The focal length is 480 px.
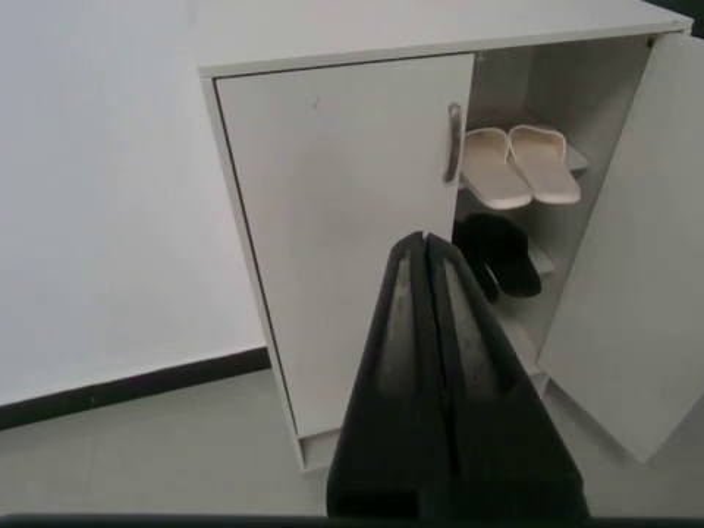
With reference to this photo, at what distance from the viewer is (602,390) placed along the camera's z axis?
83.5cm

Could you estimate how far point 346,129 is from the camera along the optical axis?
47.6 cm

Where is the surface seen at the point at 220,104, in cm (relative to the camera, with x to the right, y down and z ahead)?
(-11.2, -13.7, 42.6)

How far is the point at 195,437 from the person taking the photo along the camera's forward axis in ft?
3.283

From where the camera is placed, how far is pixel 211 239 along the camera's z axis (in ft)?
2.852

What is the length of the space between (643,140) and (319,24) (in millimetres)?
421

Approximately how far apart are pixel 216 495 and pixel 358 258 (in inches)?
24.04

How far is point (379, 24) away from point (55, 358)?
874mm

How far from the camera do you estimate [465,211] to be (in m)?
0.898

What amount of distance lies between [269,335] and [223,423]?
0.488 m

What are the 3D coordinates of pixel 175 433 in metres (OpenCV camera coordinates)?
(-0.360, 0.348, 1.008)

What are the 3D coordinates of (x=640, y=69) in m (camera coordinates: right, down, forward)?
(0.344, -0.232, 0.550)

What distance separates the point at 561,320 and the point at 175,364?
0.781 metres

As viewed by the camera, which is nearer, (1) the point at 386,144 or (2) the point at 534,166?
(1) the point at 386,144

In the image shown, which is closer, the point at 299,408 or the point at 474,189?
the point at 474,189

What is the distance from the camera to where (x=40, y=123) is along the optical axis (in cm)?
69.1

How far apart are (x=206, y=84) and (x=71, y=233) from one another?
20.51 inches

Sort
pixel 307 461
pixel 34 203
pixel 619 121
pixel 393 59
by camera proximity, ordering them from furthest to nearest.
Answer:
pixel 307 461 > pixel 34 203 > pixel 619 121 > pixel 393 59

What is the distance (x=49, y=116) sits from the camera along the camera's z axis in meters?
0.686

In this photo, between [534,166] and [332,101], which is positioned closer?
[332,101]

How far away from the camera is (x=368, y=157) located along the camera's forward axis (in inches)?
19.78

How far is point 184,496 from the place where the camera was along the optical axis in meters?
0.921

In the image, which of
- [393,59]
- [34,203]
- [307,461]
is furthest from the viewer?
[307,461]
